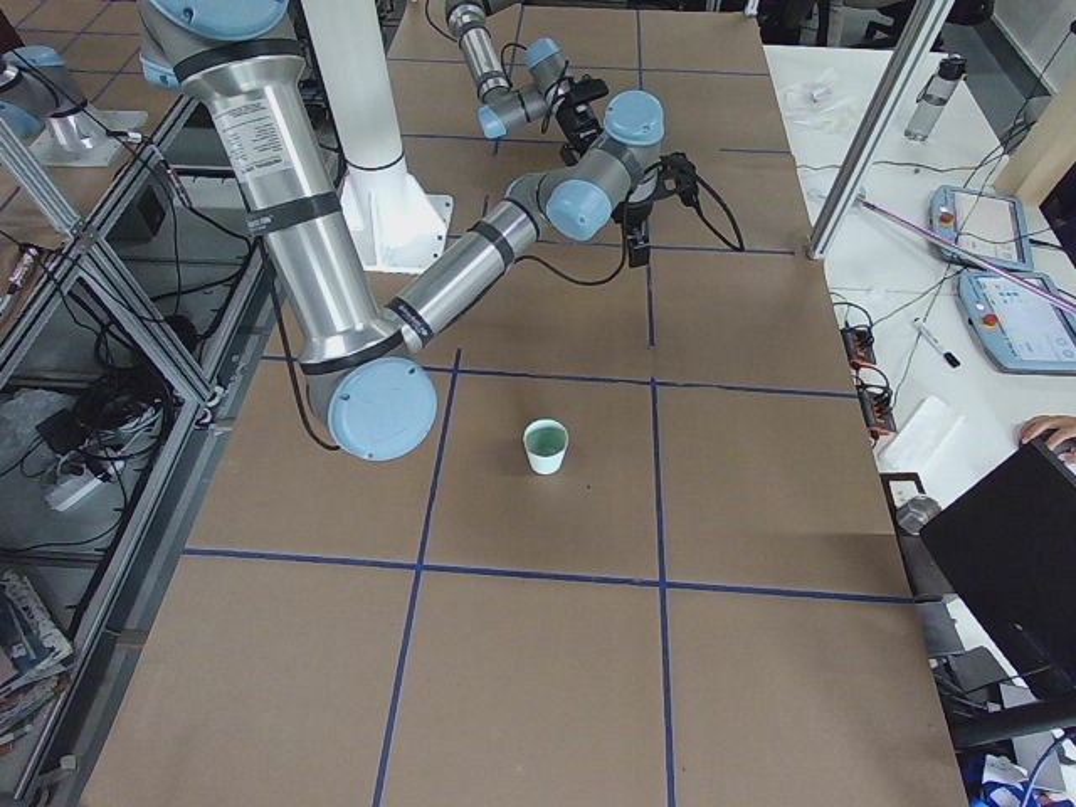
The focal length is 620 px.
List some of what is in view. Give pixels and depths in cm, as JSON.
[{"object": "green plastic cup", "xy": [545, 439], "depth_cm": 112.5}, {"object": "white power strip", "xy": [61, 496], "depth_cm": 186.7}, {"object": "silver reacher grabber tool", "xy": [1060, 298], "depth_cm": 149.9}, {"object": "stack of magazines", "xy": [37, 658], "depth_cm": 152.0}, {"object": "clear water bottle", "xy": [938, 88], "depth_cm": 181.0}, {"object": "aluminium frame post", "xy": [920, 31], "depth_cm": 102.0}]
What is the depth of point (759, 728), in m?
0.89
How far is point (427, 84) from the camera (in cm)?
188.4
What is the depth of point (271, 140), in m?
0.58
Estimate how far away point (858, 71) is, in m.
2.12
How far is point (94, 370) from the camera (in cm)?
214.9
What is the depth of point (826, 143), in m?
1.89
